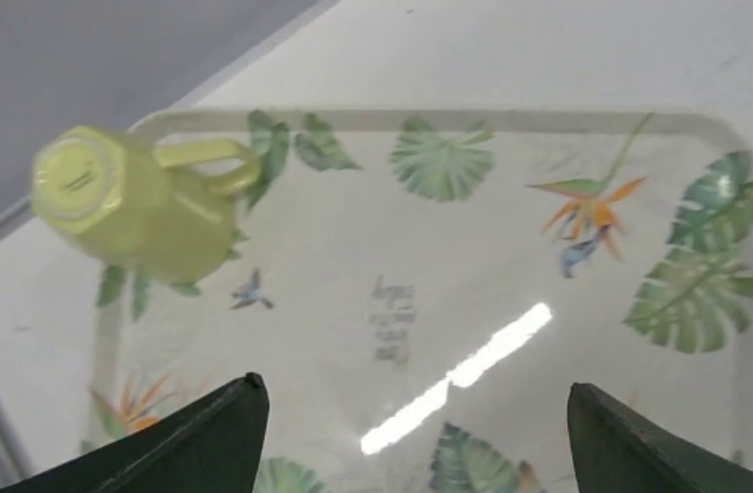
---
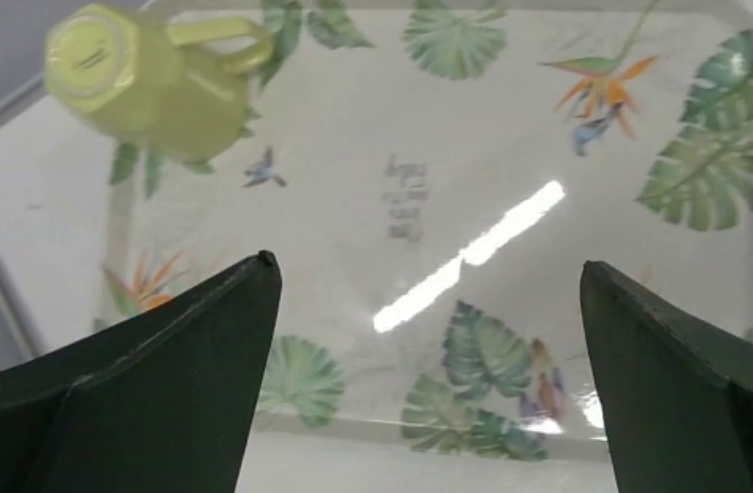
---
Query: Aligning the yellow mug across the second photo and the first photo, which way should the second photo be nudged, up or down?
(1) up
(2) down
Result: (2)
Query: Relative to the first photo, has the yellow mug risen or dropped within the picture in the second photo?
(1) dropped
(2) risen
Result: (2)
